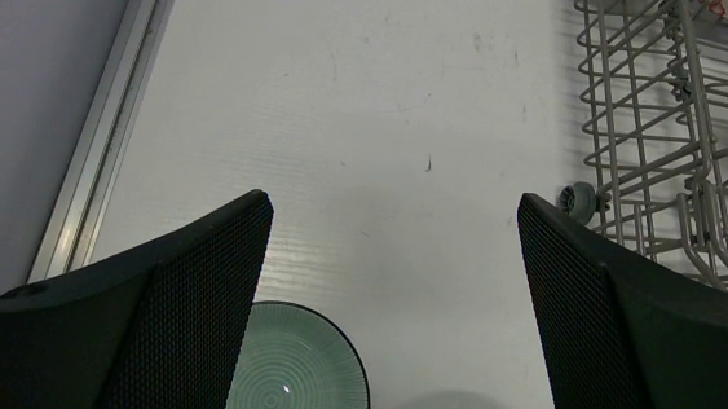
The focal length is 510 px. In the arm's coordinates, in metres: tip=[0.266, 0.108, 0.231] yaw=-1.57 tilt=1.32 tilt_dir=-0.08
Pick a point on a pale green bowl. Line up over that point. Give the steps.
Pale green bowl: at (298, 397)
Spot straight below the gripper: (316, 298)
Error right in the image ~ -0.009 m
Error up in the image ~ -0.061 m
Image right, in the arm's axes = (cos(yaw), sin(yaw)) = (cos(-1.57), sin(-1.57)) = (0.001, -1.000)
Image up, in the arm's axes = (-sin(yaw), cos(yaw)) = (1.000, 0.001)
Move = error right * image right + error up * image up = -0.009 * (0.001, -1.000) + (-0.061) * (1.000, 0.001) = (-0.061, 0.009) m
New position = tip + move = (0.266, 0.108) + (-0.061, 0.009) = (0.205, 0.117) m
Distance to move = sqrt((-0.061)**2 + 0.009**2) = 0.062 m
Lined up before moving (within 0.02 m)? 0.062 >= 0.02, so no
